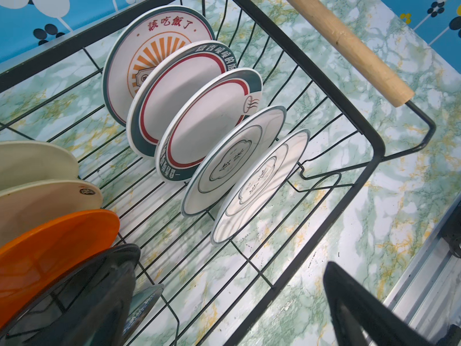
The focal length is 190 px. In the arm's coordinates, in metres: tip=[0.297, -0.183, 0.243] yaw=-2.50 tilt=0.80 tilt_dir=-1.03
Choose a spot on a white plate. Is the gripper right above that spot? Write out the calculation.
White plate: at (226, 100)
Where the gripper would land: (211, 243)
Error right in the image ≈ 0.011 m
Error up in the image ≈ 0.165 m
Image right, in the arm's axes = (cos(yaw), sin(yaw)) = (cos(-2.50), sin(-2.50)) = (-0.801, -0.598)
Image up, in the arm's axes = (-sin(yaw), cos(yaw)) = (0.598, -0.801)
Move = error right × image right + error up × image up = 0.011 × (-0.801, -0.598) + 0.165 × (0.598, -0.801) = (0.090, -0.139) m
New position = tip + move = (0.297, -0.183) + (0.090, -0.139) = (0.387, -0.322) m
Distance to move = √(0.090² + (-0.139)²) = 0.166 m
Lined up (within 0.02 m)? 0.166 ≥ 0.02, so no
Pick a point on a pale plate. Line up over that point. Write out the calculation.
Pale plate: at (197, 63)
Where the gripper would land: (211, 243)
Error right in the image ≈ -0.025 m
Error up in the image ≈ 0.191 m
Image right, in the arm's axes = (cos(yaw), sin(yaw)) = (cos(-2.50), sin(-2.50)) = (-0.801, -0.598)
Image up, in the arm's axes = (-sin(yaw), cos(yaw)) = (0.598, -0.801)
Move = error right × image right + error up × image up = -0.025 × (-0.801, -0.598) + 0.191 × (0.598, -0.801) = (0.134, -0.138) m
New position = tip + move = (0.297, -0.183) + (0.134, -0.138) = (0.431, -0.321) m
Distance to move = √(0.134² + (-0.138)²) = 0.192 m
Lined up already (within 0.02 m)? 0.192 ≥ 0.02, so no
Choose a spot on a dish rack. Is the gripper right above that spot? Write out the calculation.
Dish rack: at (157, 193)
Where the gripper would land: (211, 243)
Error right in the image ≈ -0.092 m
Error up in the image ≈ 0.074 m
Image right, in the arm's axes = (cos(yaw), sin(yaw)) = (cos(-2.50), sin(-2.50)) = (-0.801, -0.598)
Image up, in the arm's axes = (-sin(yaw), cos(yaw)) = (0.598, -0.801)
Move = error right × image right + error up × image up = -0.092 × (-0.801, -0.598) + 0.074 × (0.598, -0.801) = (0.118, -0.004) m
New position = tip + move = (0.297, -0.183) + (0.118, -0.004) = (0.415, -0.187) m
Distance to move = √(0.118² + (-0.004)²) = 0.118 m
Lined up (within 0.02 m)? 0.118 ≥ 0.02, so no
